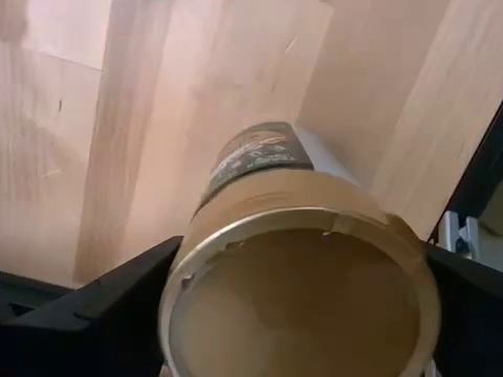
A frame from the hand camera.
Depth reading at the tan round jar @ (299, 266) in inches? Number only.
2.7
